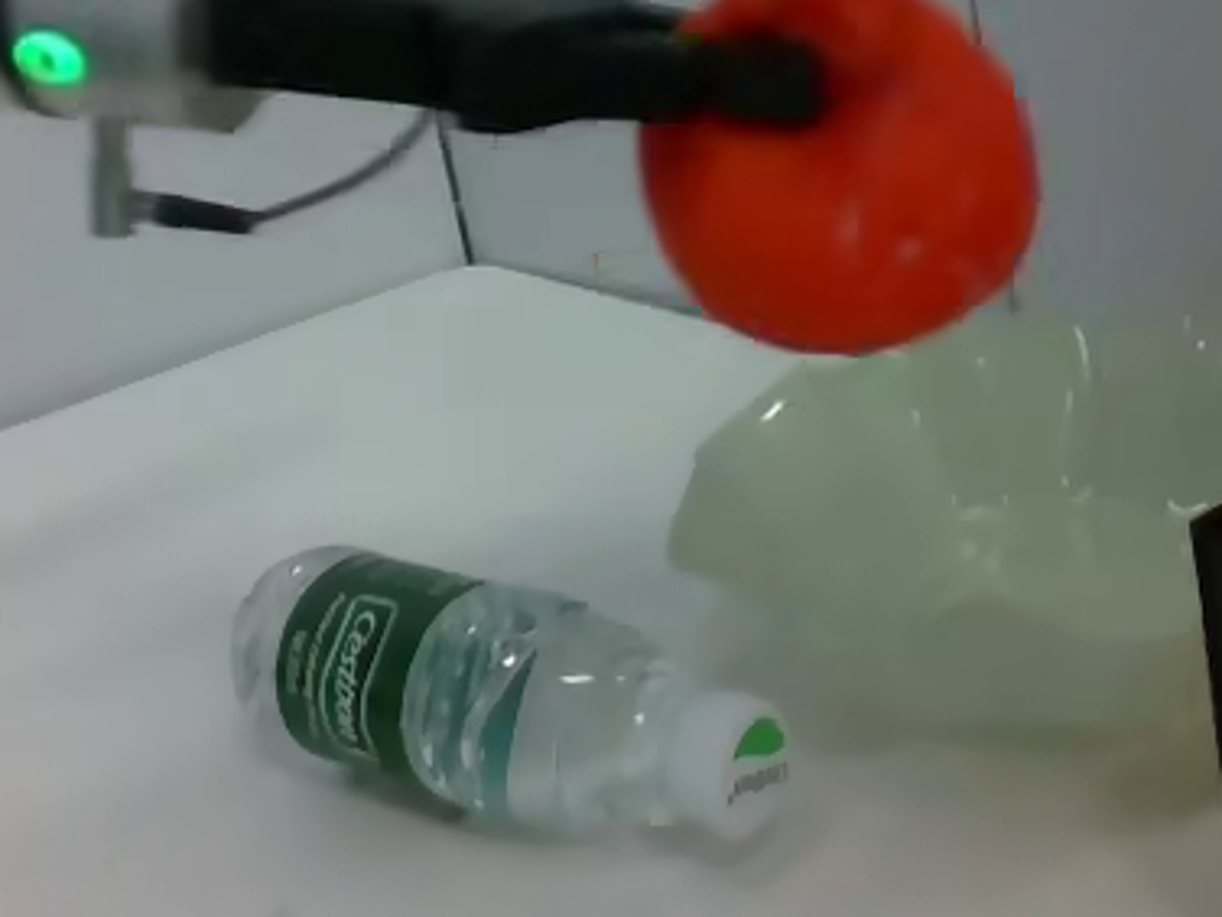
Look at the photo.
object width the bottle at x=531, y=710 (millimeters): 59
